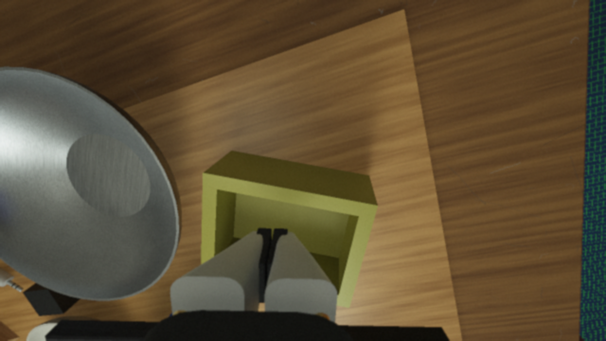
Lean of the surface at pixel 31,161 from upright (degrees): 58
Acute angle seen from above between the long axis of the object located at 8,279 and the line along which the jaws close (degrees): 37
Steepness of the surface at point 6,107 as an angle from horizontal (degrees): 43
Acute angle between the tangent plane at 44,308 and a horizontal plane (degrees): 0
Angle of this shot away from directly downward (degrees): 21
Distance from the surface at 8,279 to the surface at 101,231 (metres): 0.13
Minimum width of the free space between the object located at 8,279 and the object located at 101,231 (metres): 0.09
